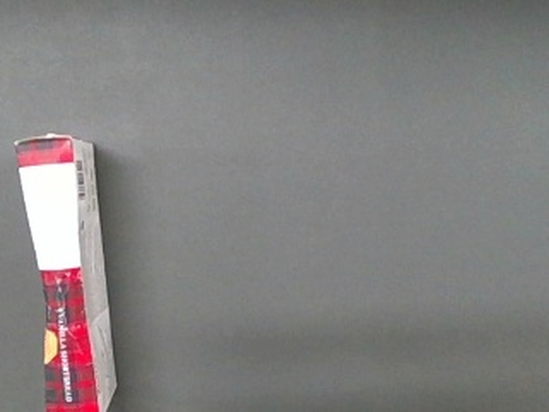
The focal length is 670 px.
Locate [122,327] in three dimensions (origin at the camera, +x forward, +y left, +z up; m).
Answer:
(0.528, 0.125, -0.099)

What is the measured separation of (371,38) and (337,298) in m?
0.203

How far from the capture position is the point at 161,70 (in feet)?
1.690

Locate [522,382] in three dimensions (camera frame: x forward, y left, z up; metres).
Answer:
(0.568, -0.207, -0.149)

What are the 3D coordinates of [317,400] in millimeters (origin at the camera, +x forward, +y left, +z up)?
(551, -36, -164)

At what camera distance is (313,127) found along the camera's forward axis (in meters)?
0.531

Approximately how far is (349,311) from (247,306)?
0.276 ft

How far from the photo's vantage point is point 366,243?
543 millimetres

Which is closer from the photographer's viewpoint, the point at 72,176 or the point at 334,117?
the point at 72,176

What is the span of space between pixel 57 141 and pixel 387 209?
26.0 centimetres

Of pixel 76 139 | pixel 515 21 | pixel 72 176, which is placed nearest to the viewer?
pixel 72 176

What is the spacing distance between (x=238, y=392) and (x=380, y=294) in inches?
5.59

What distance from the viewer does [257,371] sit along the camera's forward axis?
0.543 metres

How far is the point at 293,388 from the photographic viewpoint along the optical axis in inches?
21.56

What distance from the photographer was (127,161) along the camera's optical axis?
1.693 ft

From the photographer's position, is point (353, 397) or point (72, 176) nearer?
point (72, 176)

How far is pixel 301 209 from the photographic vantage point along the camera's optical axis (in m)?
0.536

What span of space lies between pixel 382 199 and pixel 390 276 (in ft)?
0.206

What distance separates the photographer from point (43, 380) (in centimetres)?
54.2

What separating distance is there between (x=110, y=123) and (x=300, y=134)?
0.147 m

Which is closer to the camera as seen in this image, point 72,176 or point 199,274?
point 72,176

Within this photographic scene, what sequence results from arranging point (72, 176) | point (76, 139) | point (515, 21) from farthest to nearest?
point (515, 21), point (76, 139), point (72, 176)

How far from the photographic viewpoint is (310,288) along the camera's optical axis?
54.2 cm
